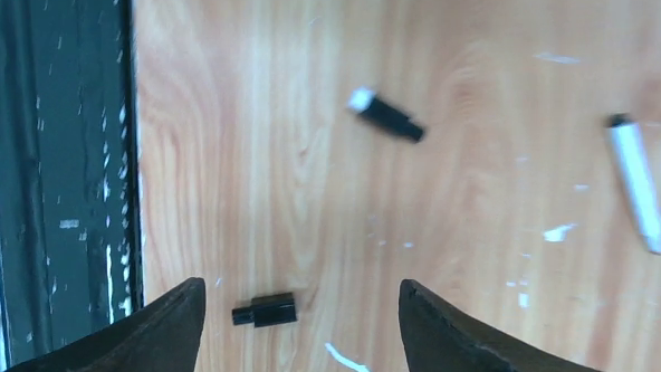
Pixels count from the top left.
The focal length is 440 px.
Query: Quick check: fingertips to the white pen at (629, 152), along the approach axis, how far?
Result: 10cm
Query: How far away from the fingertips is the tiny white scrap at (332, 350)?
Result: 11cm
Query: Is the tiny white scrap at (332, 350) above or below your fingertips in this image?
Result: below
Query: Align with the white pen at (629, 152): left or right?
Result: right
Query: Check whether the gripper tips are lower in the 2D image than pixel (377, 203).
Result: yes
